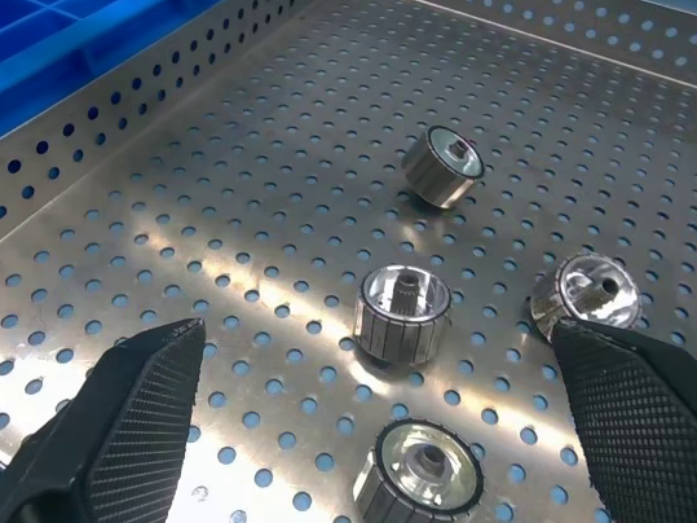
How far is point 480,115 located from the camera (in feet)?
1.148

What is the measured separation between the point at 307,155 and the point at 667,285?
205mm

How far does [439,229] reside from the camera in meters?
0.276

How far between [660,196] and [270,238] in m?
0.234

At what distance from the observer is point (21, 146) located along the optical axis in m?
0.219

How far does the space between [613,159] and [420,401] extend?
22.2 centimetres

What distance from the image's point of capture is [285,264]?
247mm

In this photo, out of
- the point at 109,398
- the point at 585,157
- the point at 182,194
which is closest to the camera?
the point at 109,398

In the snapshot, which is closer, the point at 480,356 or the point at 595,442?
the point at 595,442

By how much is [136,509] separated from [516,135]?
0.327 m

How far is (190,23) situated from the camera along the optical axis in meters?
0.293

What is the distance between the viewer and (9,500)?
0.052 metres

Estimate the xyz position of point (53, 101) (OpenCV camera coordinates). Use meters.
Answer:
(-0.140, -0.076, 0.236)

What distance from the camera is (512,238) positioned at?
28.0 centimetres

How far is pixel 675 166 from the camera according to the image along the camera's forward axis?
1.102 ft

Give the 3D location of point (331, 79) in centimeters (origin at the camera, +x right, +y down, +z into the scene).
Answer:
(-1.2, -12.6, 35.7)

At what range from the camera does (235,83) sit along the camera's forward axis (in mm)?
338

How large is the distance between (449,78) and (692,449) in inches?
13.76

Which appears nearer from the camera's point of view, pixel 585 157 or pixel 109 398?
pixel 109 398

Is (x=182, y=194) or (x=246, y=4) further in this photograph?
(x=246, y=4)

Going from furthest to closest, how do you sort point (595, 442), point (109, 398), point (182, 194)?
point (182, 194), point (595, 442), point (109, 398)

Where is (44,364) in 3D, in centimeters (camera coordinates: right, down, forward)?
(-12.1, 4.1, 19.5)

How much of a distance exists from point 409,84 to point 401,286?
0.692 ft
